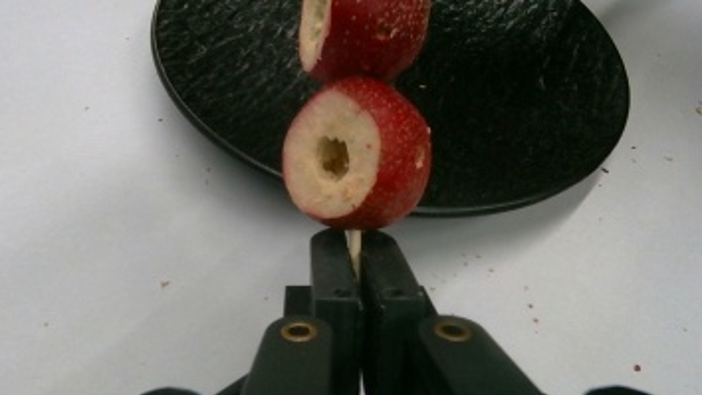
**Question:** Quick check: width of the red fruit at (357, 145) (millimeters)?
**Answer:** Roughly 31 mm

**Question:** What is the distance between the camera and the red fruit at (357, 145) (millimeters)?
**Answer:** Roughly 80 mm

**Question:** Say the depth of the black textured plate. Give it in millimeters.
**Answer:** Roughly 194 mm

